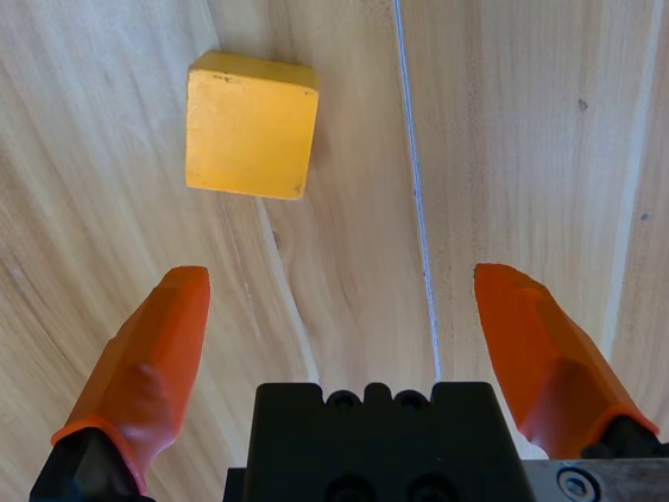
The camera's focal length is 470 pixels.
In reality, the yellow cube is four centimetres wide.
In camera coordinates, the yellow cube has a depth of fourteen centimetres.
